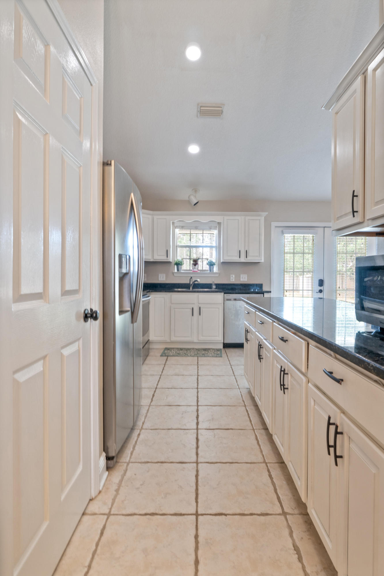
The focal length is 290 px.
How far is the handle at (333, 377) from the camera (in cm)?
97.5
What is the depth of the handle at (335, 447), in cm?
91.8
